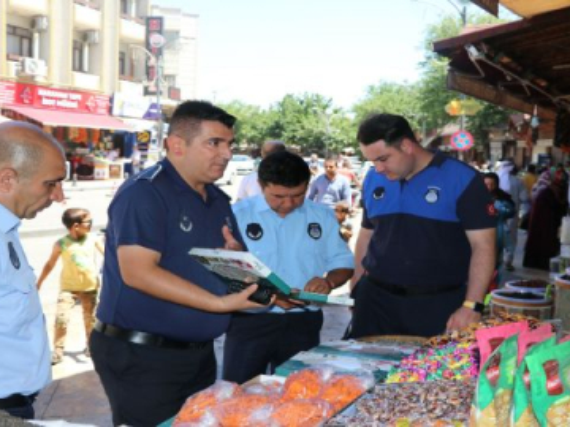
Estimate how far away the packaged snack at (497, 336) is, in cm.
234.0
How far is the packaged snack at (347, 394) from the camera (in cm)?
249.4
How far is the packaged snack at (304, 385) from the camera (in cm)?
253.7
